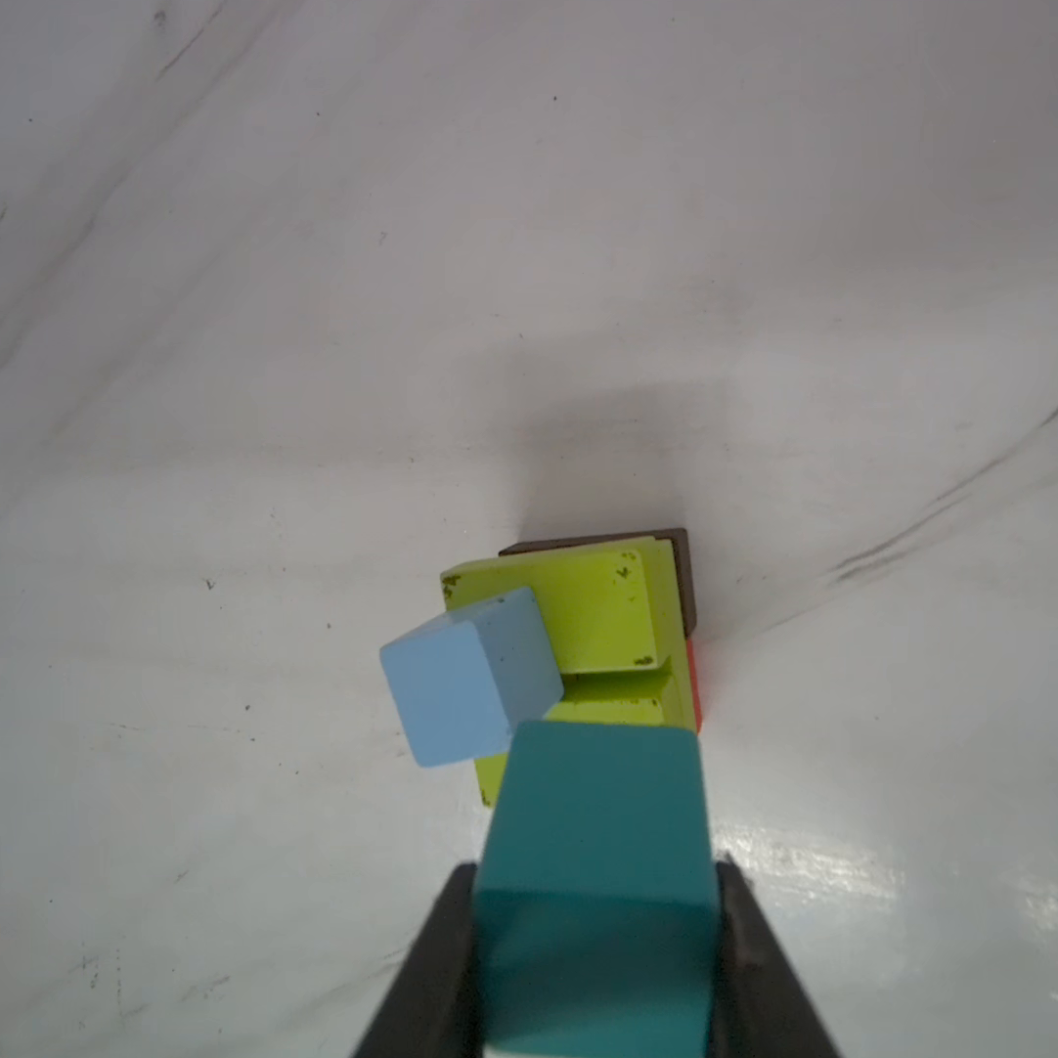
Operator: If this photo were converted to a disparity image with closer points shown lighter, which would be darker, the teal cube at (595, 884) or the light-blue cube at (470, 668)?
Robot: The light-blue cube
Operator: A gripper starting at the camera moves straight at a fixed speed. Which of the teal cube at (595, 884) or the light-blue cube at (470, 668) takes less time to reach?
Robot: The teal cube
